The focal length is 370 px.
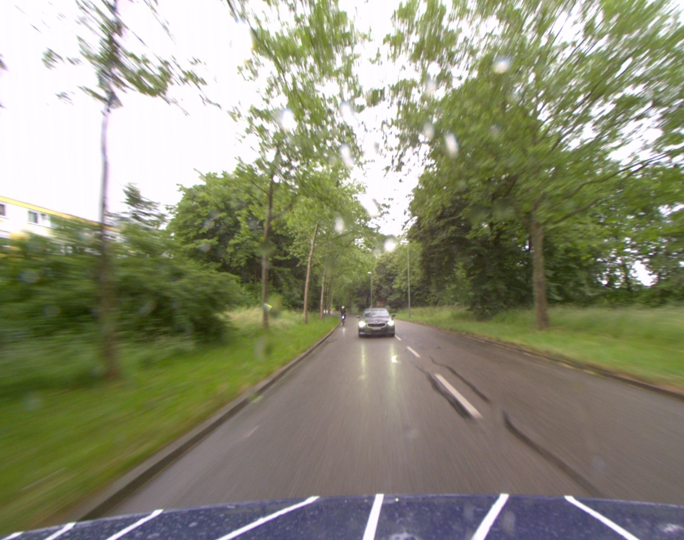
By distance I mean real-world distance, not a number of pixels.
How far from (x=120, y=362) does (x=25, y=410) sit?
2.36 metres

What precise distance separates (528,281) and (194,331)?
803 inches

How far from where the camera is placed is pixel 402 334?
20.4 m

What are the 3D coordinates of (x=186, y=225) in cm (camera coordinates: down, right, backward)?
(-407, -1459, -3803)

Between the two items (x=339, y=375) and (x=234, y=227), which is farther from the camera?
(x=234, y=227)

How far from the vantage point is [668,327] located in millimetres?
9423

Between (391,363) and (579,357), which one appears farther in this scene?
(391,363)

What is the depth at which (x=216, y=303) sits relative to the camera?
41.5ft

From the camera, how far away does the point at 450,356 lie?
11.5 metres

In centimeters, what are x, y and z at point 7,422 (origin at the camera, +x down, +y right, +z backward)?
(208, -446, -529)

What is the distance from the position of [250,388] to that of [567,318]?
54.0 feet

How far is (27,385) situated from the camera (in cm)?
600

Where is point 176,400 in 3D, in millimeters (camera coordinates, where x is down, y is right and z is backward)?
(2280, -2827, -6541)

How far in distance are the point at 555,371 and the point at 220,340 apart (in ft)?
36.5

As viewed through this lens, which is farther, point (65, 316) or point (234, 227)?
point (234, 227)

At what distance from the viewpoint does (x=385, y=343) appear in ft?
52.5

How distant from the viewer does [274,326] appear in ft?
67.6

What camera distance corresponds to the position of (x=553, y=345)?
35.7 feet

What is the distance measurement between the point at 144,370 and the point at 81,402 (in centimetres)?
255

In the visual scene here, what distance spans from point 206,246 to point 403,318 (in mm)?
22088

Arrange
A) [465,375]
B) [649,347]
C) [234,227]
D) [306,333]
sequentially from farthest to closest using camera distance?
1. [234,227]
2. [306,333]
3. [649,347]
4. [465,375]

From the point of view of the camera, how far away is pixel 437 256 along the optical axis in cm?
2580

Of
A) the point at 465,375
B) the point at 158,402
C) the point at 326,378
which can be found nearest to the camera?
the point at 158,402
